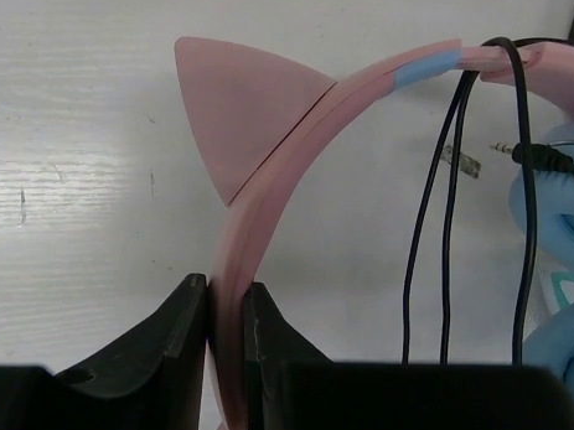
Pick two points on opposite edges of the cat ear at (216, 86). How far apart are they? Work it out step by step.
Physical span ≈ 4.2 cm
Edge pixels: (175, 49), (280, 142)
Apparent span = √((280 - 175)² + (142 - 49)²) = 140 px
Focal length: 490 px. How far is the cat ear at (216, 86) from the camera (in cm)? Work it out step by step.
Distance from the camera = focal length × physical span / apparent span = 490 × 4.2 / 140 = 14.7 cm
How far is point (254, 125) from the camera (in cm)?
13.8
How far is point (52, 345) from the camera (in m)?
0.250
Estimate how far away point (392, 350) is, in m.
0.289
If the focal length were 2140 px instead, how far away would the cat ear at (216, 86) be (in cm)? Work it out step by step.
Distance from the camera = focal length × physical span / apparent span = 2140 × 4.2 / 140 = 64.2 cm
